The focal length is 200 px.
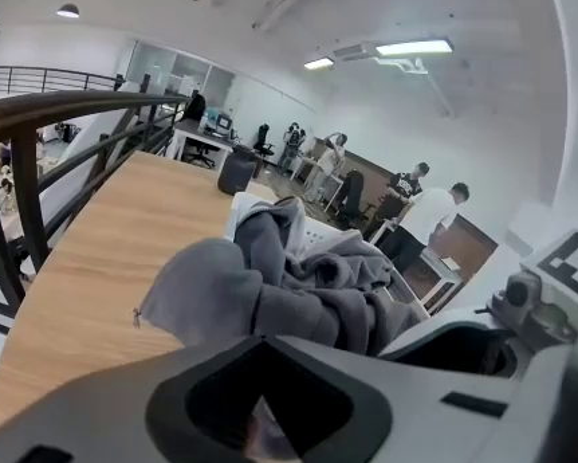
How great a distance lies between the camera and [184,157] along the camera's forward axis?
3.13 metres

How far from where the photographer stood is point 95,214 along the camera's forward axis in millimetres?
382

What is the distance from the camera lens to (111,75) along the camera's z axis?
10.381 ft

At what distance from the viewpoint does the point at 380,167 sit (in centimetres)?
378.4

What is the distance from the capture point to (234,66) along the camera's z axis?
14.447 feet

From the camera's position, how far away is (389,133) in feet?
12.10

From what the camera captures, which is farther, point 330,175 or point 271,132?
point 271,132

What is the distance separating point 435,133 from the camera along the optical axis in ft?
9.77

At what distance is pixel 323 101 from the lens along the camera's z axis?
5.25m

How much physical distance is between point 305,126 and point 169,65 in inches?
165.29

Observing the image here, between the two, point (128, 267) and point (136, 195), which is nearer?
point (128, 267)

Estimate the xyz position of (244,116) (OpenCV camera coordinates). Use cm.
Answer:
(-118.1, -328.8, 520.9)

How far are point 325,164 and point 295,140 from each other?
74.28 inches

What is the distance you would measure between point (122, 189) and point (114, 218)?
0.574 feet

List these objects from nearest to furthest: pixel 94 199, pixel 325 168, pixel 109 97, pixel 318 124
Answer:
pixel 94 199, pixel 109 97, pixel 325 168, pixel 318 124

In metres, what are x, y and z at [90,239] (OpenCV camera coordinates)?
(-0.431, 0.014, 0.319)

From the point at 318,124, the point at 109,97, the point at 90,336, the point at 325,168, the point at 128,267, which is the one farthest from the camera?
the point at 318,124

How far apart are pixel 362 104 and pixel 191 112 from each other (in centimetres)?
376.7

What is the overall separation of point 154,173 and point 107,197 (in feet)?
0.99

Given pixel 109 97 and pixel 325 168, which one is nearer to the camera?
pixel 109 97

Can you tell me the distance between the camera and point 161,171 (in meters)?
0.77

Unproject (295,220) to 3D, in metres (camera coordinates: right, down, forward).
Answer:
(0.010, -0.016, 0.301)

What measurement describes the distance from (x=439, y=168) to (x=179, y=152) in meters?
4.17
